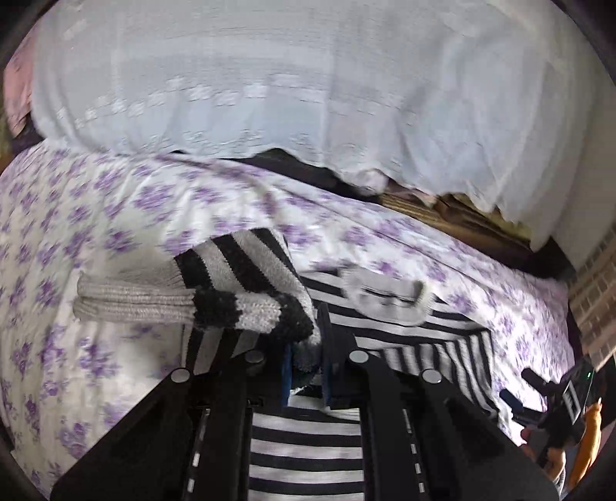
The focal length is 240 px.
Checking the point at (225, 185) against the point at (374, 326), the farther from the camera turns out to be the point at (225, 185).
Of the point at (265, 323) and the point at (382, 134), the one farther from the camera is the point at (382, 134).
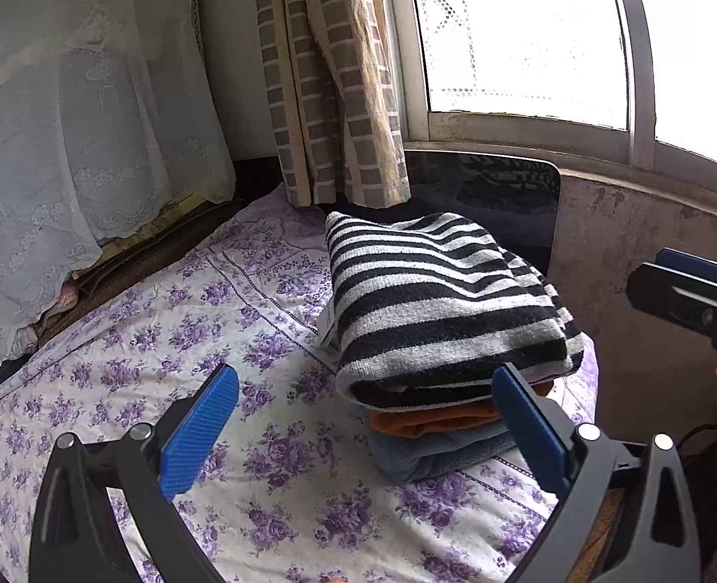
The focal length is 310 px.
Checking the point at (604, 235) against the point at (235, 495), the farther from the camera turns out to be the point at (604, 235).
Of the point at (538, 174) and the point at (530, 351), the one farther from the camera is the point at (538, 174).
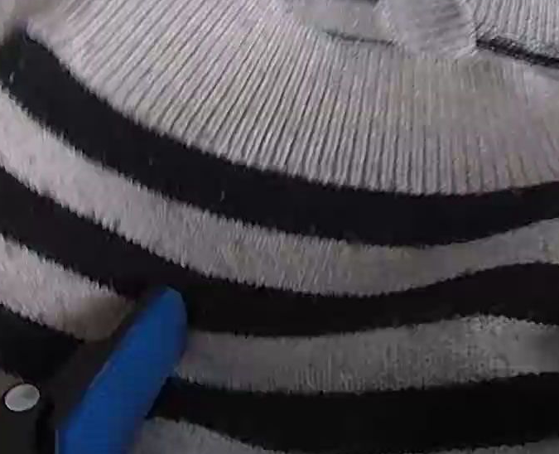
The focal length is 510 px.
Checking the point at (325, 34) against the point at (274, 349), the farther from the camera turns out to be the point at (325, 34).
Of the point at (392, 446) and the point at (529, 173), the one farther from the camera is the point at (529, 173).
